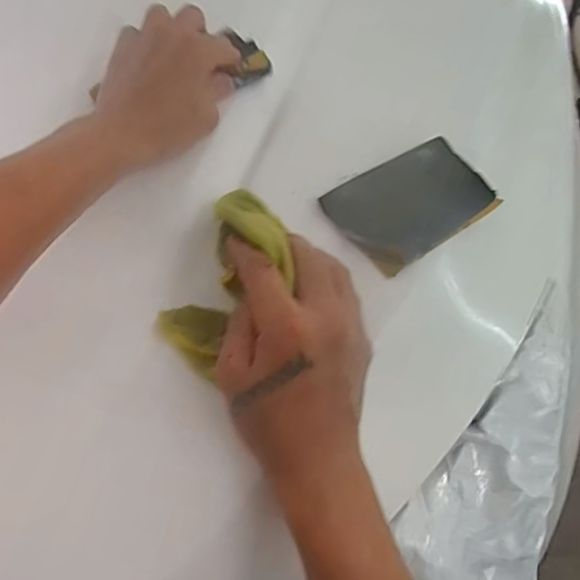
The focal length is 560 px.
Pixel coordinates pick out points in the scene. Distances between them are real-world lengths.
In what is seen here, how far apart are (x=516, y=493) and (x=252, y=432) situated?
22.8cm

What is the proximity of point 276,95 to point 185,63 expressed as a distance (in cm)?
11.8

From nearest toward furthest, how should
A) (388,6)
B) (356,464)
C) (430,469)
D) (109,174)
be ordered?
(356,464) < (109,174) < (430,469) < (388,6)

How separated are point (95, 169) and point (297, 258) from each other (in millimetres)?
139

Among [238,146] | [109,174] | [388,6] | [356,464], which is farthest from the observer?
[388,6]

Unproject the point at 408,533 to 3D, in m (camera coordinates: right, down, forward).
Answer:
(0.083, 0.171, 0.390)

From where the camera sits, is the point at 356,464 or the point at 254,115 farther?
the point at 254,115

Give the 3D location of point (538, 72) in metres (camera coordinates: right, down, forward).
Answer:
(0.268, -0.234, 0.599)

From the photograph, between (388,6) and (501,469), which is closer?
(501,469)

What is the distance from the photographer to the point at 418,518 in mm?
392

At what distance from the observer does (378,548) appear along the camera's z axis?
286mm

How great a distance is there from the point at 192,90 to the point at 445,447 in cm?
31.9

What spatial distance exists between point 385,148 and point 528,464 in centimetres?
27.6

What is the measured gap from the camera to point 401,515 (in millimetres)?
391

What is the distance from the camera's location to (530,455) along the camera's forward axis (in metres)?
0.426

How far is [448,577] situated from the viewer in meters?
0.390

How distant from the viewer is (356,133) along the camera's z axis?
18.94 inches

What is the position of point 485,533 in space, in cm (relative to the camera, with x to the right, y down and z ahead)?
(14.1, 17.6, 40.1)

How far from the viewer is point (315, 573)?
0.285 m

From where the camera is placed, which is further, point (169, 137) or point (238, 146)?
point (238, 146)

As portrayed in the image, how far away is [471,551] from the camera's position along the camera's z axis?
397 millimetres

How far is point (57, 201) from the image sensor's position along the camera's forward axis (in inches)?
12.87

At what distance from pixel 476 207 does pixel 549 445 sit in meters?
0.197
